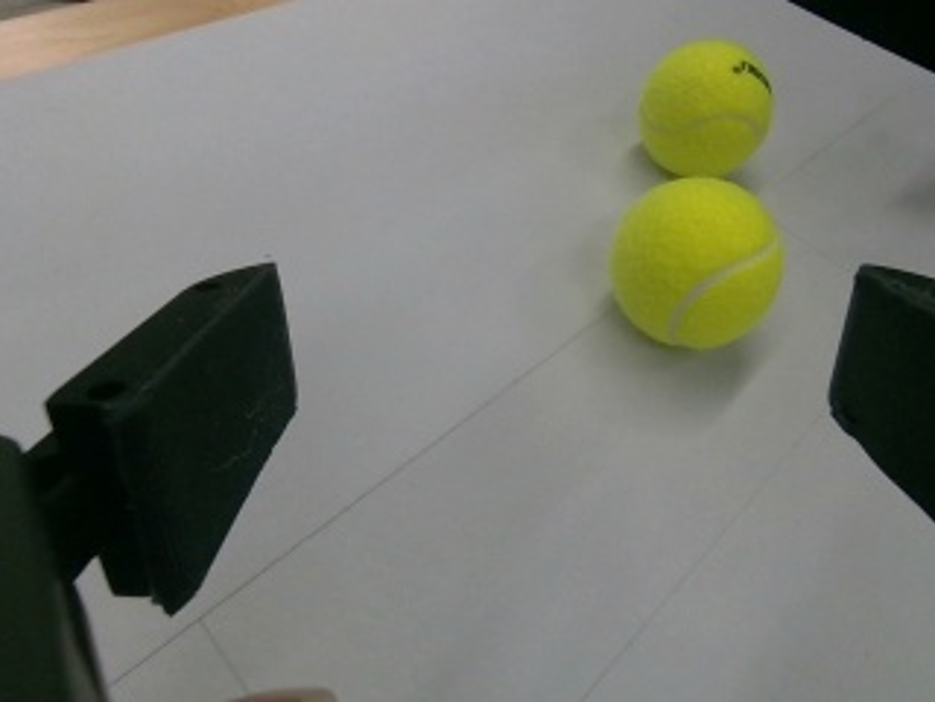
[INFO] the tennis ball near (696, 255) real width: 6.2 centimeters.
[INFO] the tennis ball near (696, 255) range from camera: 22.3 centimeters.
